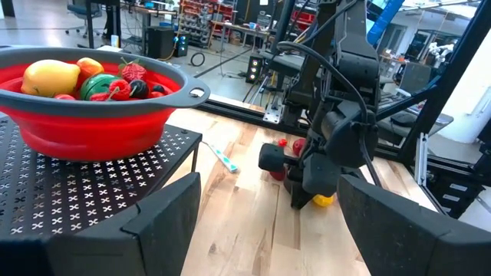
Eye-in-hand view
Input: How much farther forward along the gripper's axis is the dark round fruit located at (139, 85) than the fingertips?
A: 4.7 centimeters B: 9.0 centimeters C: 17.2 centimeters
Output: C
Input: How far laterally do the gripper fingers have to travel to be aligned with the dark round fruit located at (139, 85)?
A: 12.7 centimeters to the left B: 12.7 centimeters to the right
Output: A
Input: Do you know how far the fingertips are from the bowl located at (75, 130)?
A: 17.3 centimeters B: 33.0 centimeters
Output: A
Input: Which way in the onboard image, up or down, gets the tool pointing at the dark round fruit located at (139, 85)?
A: up B: down
Output: A
